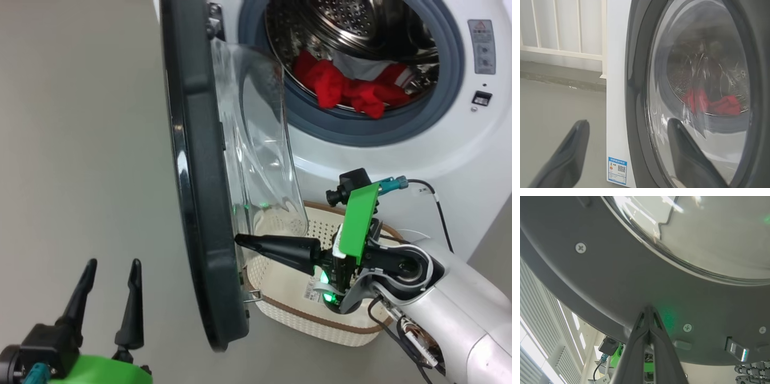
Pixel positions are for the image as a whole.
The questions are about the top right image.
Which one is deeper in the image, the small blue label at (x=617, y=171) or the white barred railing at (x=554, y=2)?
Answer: the white barred railing
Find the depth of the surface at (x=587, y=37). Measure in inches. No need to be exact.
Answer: 57 in
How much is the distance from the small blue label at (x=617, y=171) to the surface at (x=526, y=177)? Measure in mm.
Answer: 354 mm
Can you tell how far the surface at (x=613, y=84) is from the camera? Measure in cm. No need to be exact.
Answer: 55 cm
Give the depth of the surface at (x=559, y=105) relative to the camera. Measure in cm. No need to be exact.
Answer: 125 cm
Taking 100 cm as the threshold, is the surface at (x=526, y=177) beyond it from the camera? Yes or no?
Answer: no
